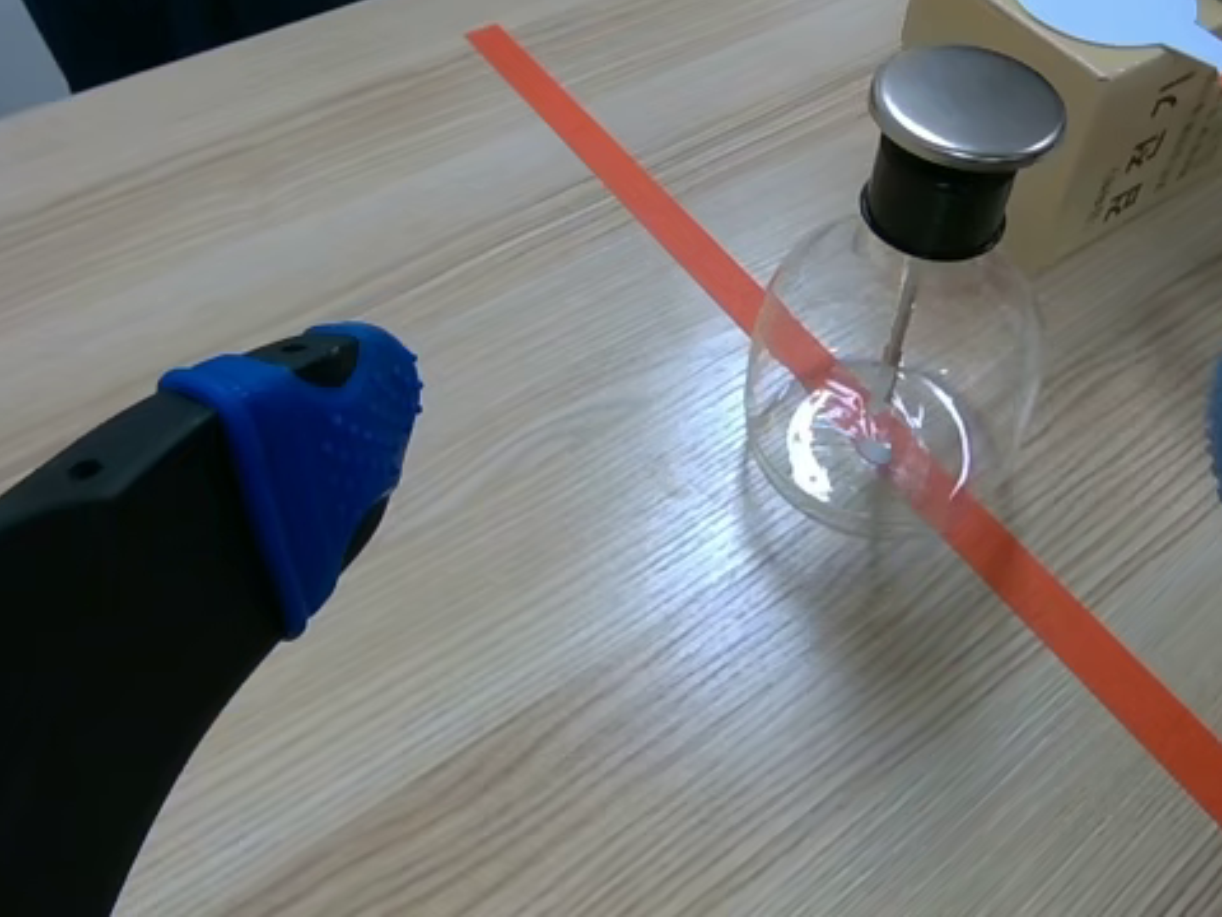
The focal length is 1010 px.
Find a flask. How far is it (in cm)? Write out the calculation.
Location: (894, 337)
Edge pixels: (792, 251), (1039, 330)
Size in the image = √((1039 - 792)² + (330 - 251)²) = 259 px
True size ≈ 7.8 cm
Distance from the camera = focal length × true size / size in the image = 1010 × 7.8 / 259 = 30.4 cm
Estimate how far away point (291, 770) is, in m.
0.286
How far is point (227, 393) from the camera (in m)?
0.084
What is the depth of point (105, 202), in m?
0.432
